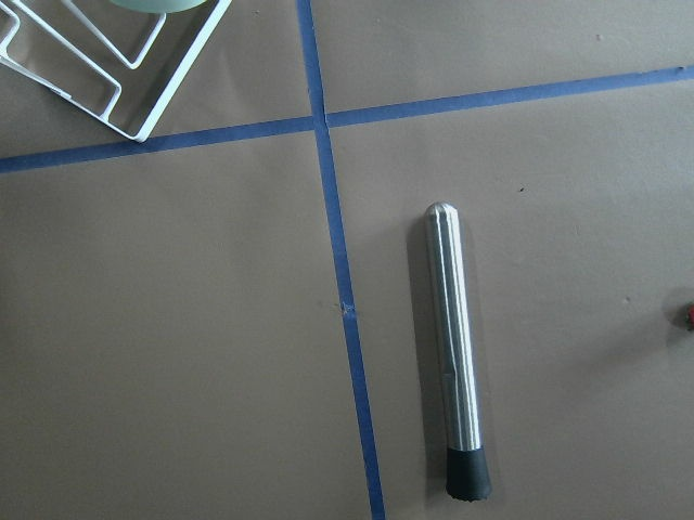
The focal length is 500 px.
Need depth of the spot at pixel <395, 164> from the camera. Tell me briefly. Around 14.0 inches.
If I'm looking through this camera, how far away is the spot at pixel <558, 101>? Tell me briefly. About 14.1 inches.
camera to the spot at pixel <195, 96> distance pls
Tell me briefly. Estimated at 13.5 inches.
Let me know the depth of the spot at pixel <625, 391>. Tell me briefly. Somewhere near 14.9 inches.
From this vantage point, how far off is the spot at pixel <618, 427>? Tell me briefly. 14.9 inches, roughly.
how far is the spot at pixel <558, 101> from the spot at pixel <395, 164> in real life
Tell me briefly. That's roughly 5.0 inches.
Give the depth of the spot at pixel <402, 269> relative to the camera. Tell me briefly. Roughly 14.2 inches from the viewpoint.
